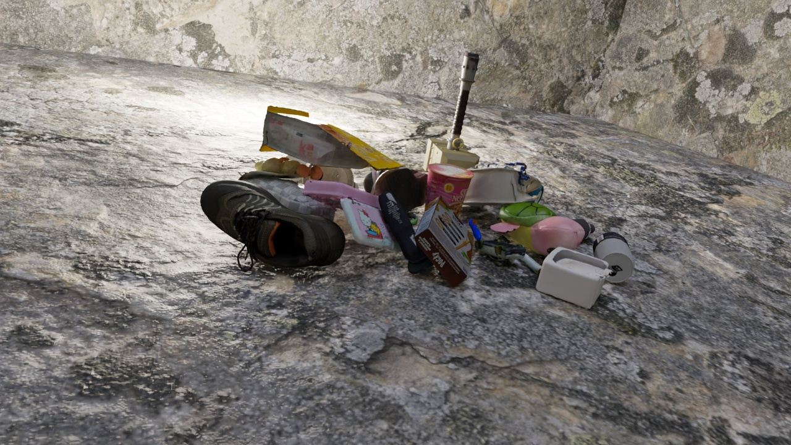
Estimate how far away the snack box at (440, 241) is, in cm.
95.2
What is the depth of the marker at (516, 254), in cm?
104.3
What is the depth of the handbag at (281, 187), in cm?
98.8
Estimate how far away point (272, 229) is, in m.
0.779
